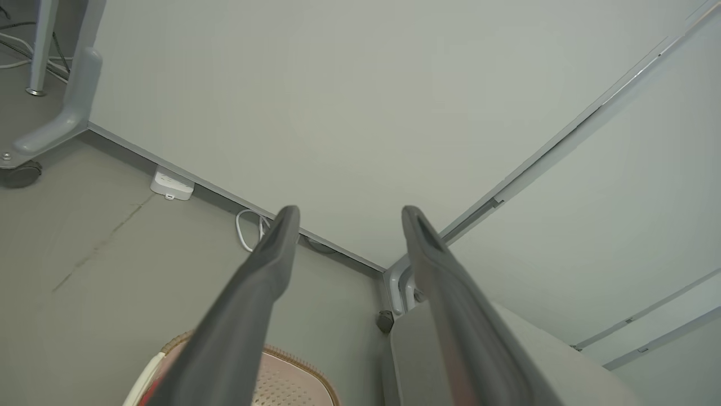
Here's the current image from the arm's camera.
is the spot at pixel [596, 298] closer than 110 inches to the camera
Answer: yes
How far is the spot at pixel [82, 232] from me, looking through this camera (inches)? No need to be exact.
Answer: Maybe 20 inches.
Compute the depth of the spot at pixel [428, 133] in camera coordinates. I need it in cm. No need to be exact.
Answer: It's roughly 69 centimeters from the lens.
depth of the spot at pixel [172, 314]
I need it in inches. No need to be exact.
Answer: Its depth is about 21 inches.
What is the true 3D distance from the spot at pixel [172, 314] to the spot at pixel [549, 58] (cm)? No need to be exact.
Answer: Roughly 96 centimeters in a straight line.
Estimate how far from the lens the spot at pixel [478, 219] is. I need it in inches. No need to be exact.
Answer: Looks like 34 inches.
